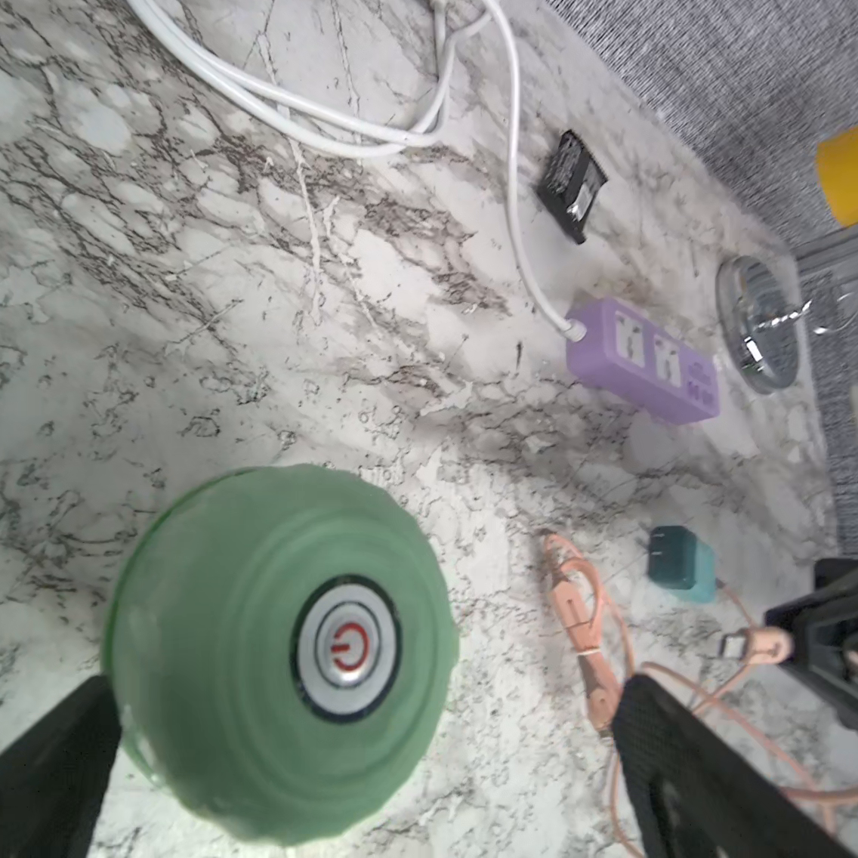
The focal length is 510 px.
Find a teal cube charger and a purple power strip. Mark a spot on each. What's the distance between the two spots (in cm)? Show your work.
Teal cube charger: at (683, 569), depth ~ 35.3 cm
Purple power strip: at (641, 365), depth ~ 36.2 cm
Offset in the image plane ~ 13.6 cm
Depth offset = 36.2 - 35.3 = 0.9 cm
Total distance = sqrt(offset in the image plane**2 + depth offset**2) = sqrt(13.6**2 + 0.9**2) = 13.6 cm
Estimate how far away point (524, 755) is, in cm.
27.4
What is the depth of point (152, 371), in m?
0.21
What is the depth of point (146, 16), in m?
0.22
